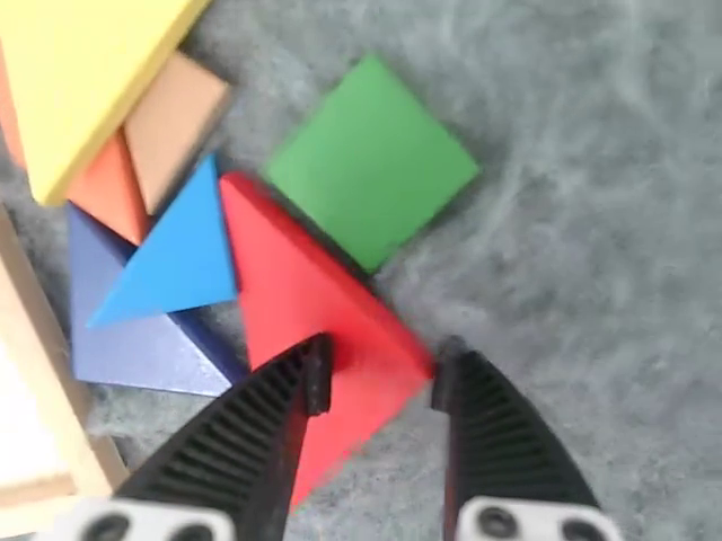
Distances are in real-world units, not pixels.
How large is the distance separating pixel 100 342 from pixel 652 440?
0.489 feet

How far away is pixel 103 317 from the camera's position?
0.127m

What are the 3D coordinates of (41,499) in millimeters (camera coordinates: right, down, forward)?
(-96, 67, 147)

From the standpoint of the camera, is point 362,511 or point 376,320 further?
point 362,511

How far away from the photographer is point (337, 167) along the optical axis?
0.116 metres

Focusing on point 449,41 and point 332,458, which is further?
point 332,458

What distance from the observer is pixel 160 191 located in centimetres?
11.8

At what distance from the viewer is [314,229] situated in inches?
5.06

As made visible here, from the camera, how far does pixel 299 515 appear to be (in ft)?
0.503

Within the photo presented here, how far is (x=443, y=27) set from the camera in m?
0.111

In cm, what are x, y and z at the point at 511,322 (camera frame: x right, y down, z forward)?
(3.6, 1.3, 13.2)

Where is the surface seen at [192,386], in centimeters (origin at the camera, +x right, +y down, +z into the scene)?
(-4.7, 3.0, 13.3)

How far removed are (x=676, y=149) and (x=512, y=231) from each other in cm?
4.0

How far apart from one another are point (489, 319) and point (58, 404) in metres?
0.116

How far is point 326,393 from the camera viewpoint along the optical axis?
4.50 inches

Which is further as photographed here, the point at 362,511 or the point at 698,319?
the point at 362,511

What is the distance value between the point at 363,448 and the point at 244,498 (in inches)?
2.78

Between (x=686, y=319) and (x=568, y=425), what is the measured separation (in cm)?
4.1

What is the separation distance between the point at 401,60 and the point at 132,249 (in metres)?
0.080

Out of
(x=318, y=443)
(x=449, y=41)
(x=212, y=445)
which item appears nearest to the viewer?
(x=212, y=445)

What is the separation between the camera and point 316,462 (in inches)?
5.40

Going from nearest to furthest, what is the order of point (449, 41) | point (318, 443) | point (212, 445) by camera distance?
point (212, 445)
point (449, 41)
point (318, 443)

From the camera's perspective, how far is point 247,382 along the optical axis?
0.102m
